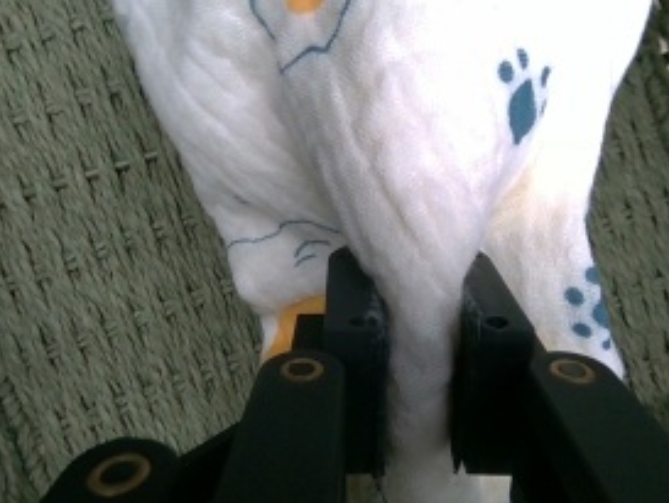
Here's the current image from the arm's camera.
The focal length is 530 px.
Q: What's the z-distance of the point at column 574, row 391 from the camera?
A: Around 6.7 cm.
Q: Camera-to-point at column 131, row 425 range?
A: Around 18.7 cm.
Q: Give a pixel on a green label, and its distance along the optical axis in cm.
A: Green label not visible.
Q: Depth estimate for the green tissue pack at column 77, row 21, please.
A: No green tissue pack visible.
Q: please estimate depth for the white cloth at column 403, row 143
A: Around 8.0 cm.
